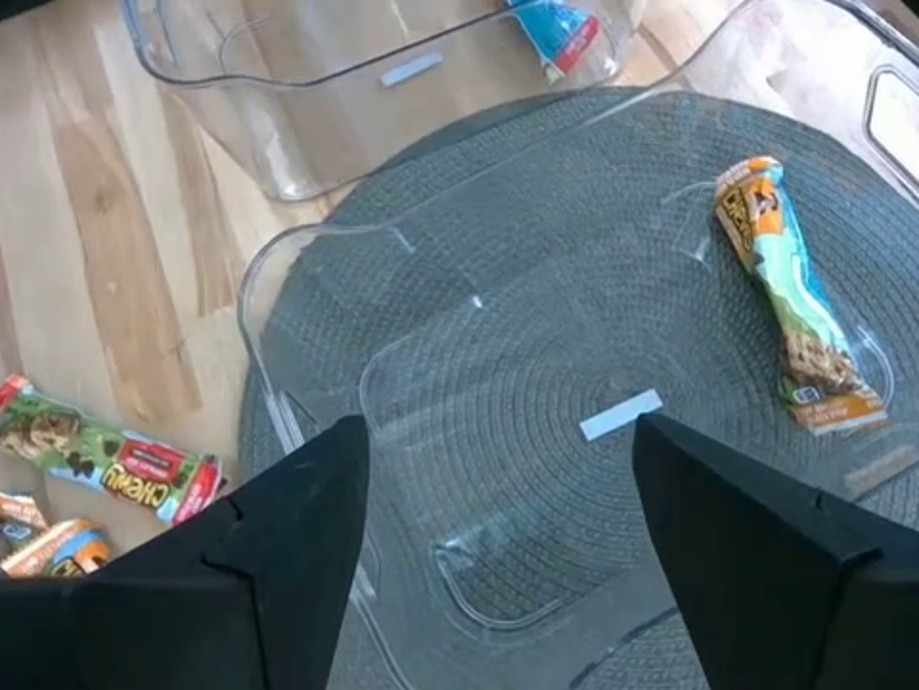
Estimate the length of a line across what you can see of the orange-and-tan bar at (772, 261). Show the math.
True size ≈ 13.1 cm
Edge pixels: (732, 167), (845, 429)
Size in pixels = sqrt((845 - 732)^2 + (429 - 167)^2) = 285 px
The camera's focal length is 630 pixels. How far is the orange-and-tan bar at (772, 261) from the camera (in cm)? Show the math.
Depth = focal length * true size / size in pixels = 630 * 13.1 / 285 = 29.0 cm
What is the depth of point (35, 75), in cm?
40.8
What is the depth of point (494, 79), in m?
0.366
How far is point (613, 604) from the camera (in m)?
0.264
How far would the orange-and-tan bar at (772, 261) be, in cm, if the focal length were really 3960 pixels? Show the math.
Depth = focal length * true size / size in pixels = 3960 * 13.1 / 285 = 182.0 cm
